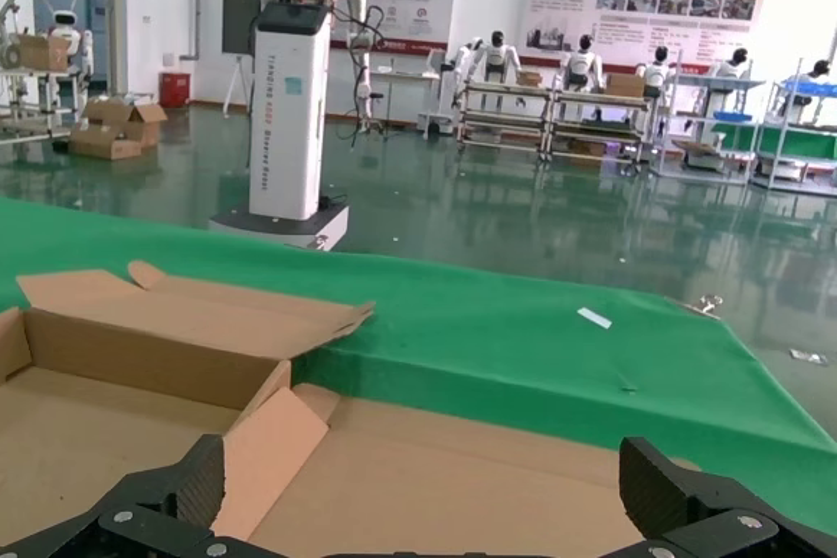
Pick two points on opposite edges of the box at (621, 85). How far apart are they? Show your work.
Actual size: about 34.5 cm
Opposite edges: (608, 84), (644, 87)
Size in pixels = sqrt((644 - 608)^2 + (87 - 84)^2) = 36 px
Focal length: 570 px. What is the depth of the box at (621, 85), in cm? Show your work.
Distance = focal length * actual size / size in pixels = 570 * 34.5 / 36 = 546.2 cm
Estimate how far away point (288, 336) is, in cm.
52.9
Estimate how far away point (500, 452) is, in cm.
43.0
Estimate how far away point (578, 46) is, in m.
6.189
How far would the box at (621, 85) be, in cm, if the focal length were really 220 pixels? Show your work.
Distance = focal length * actual size / size in pixels = 220 * 34.5 / 36 = 210.8 cm
